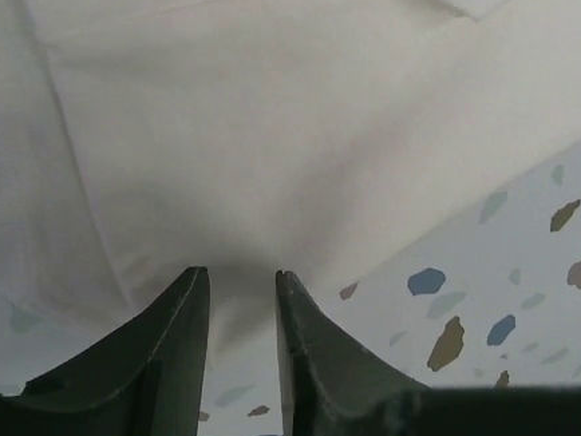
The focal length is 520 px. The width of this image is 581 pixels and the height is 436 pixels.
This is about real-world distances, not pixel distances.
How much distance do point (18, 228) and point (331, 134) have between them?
0.09 m

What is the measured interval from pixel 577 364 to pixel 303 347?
21.1cm

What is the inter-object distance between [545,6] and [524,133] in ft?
0.13

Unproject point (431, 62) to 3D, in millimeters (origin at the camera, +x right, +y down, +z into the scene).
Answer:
(41, -45, 150)

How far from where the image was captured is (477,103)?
16.1 centimetres

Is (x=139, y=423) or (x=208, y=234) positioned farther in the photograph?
(x=208, y=234)

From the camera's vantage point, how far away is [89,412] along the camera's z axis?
0.169 ft

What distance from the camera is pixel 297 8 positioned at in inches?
5.13

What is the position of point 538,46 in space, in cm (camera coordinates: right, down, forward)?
(7.6, -5.3, 15.9)

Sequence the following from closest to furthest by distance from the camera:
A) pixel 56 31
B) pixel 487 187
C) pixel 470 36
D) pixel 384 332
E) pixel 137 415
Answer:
pixel 137 415
pixel 56 31
pixel 470 36
pixel 487 187
pixel 384 332

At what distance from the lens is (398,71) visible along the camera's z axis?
0.15 meters

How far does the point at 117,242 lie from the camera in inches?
5.71

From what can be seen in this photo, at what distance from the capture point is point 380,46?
0.14m

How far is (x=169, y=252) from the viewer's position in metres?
0.15

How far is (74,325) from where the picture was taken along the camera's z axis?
6.04 inches

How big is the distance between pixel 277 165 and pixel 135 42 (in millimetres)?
51

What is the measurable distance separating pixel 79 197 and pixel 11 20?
4.6 cm

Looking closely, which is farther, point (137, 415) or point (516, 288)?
point (516, 288)

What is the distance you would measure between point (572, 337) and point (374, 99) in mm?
160

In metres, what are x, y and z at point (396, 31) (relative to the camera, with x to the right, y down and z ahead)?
(0.029, -0.051, 0.142)

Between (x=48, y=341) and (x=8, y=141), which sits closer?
(x=8, y=141)

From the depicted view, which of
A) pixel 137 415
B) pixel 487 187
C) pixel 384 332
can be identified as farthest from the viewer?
pixel 384 332

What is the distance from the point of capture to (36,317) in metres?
0.15
